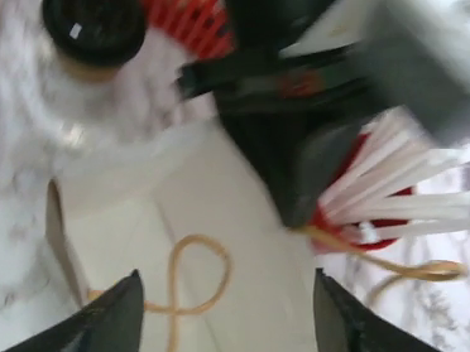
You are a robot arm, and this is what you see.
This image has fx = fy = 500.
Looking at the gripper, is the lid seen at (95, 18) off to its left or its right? left
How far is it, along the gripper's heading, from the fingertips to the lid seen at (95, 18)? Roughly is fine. 0.32 meters
